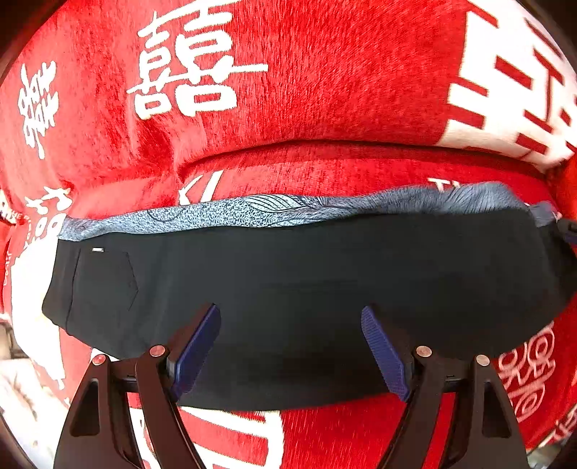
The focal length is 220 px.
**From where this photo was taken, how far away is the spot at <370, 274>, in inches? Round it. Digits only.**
7

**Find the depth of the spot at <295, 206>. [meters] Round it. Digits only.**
0.19

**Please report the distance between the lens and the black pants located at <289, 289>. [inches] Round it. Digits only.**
7

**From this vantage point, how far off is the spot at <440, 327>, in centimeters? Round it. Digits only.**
14

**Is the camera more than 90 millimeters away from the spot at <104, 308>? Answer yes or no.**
yes

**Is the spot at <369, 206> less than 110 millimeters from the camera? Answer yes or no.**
no

